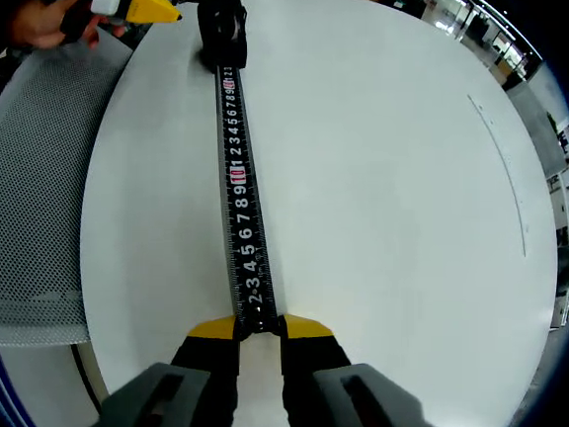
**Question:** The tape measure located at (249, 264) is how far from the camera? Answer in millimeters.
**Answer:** 118

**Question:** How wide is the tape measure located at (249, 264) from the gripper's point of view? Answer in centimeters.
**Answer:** 2.3

